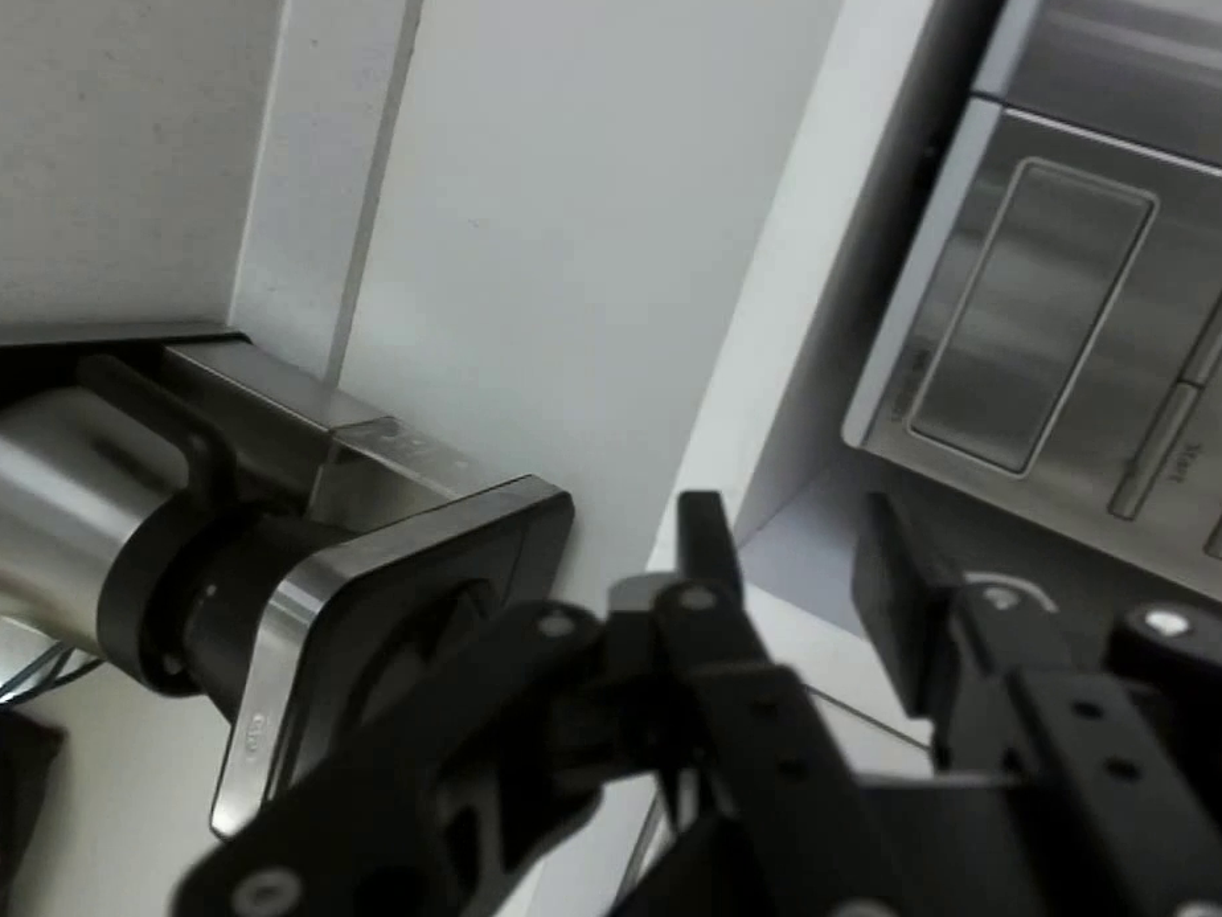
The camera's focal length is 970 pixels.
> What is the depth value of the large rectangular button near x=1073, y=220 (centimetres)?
22.0
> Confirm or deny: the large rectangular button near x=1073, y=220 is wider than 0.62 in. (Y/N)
Y
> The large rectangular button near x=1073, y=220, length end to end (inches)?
2.7
